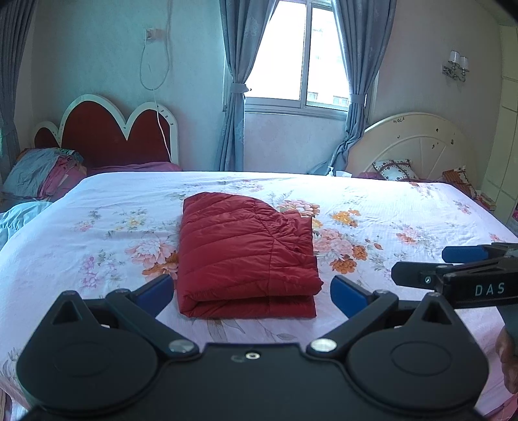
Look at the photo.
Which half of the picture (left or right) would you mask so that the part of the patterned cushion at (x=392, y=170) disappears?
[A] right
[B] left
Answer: [A] right
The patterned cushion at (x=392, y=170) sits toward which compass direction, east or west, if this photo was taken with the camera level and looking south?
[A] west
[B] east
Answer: [A] west
